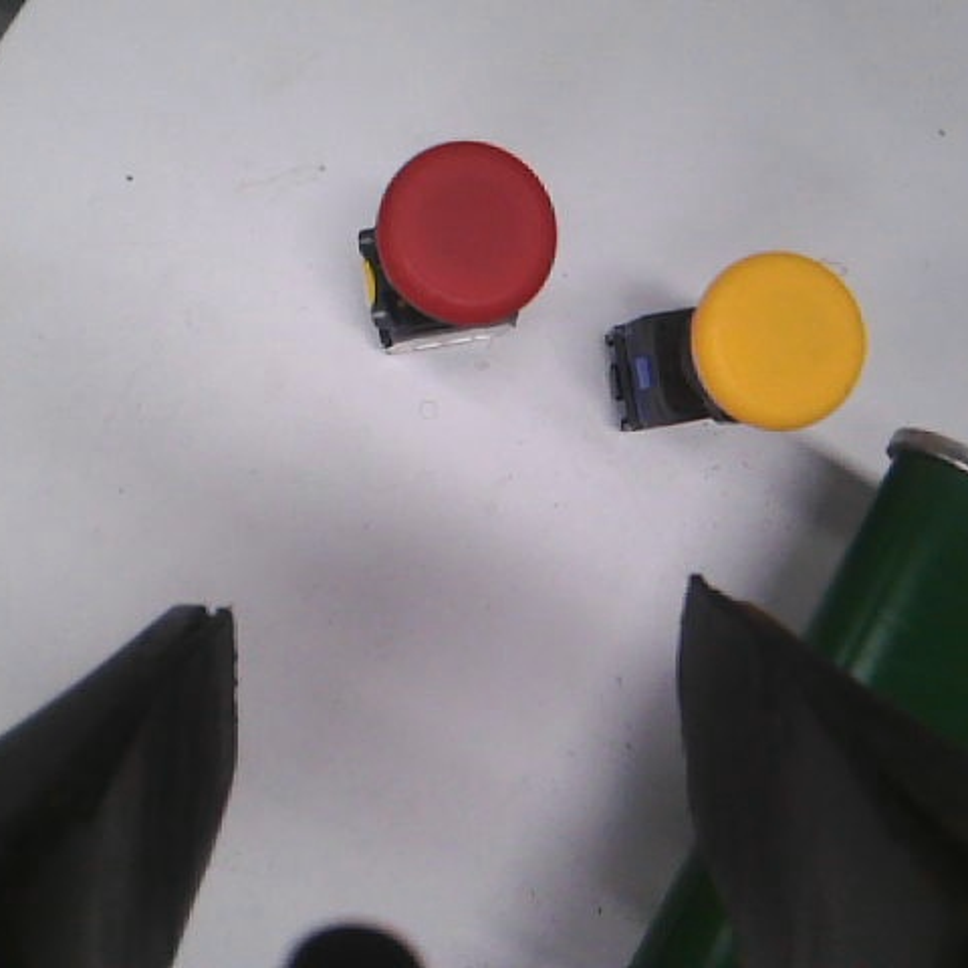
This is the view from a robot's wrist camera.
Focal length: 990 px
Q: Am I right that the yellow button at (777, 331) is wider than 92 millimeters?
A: No.
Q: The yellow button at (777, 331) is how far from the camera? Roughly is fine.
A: 215 millimeters.
